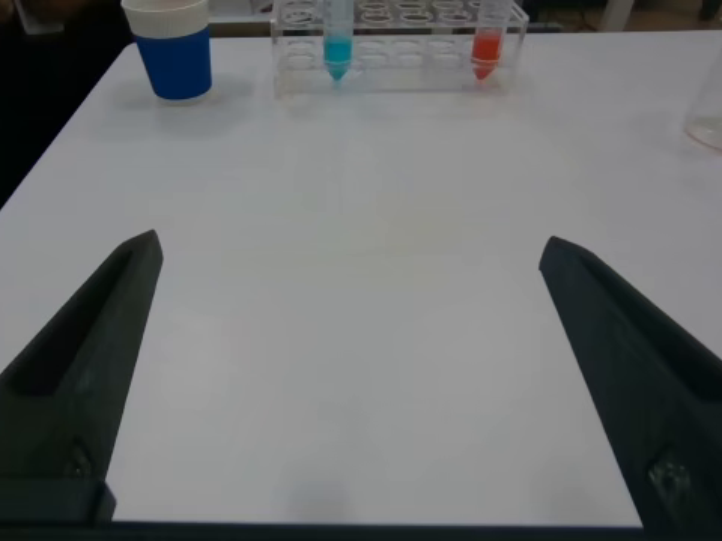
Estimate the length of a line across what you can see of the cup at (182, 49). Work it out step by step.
Physical size ≈ 6.1 cm
Edges: (141, 51), (208, 48)
Size in the image = √((208 - 141)² + (51 - 48)²) = 67 px
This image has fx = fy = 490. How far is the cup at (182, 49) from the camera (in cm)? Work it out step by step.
Distance from the camera = focal length · physical size / size in the image = 490 · 6.1 / 67 = 44.6 cm
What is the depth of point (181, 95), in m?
0.47
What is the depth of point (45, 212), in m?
0.36
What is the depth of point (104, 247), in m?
0.33
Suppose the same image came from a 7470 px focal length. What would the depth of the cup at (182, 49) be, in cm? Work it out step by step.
Distance from the camera = focal length · physical size / size in the image = 7470 · 6.1 / 67 = 680.1 cm
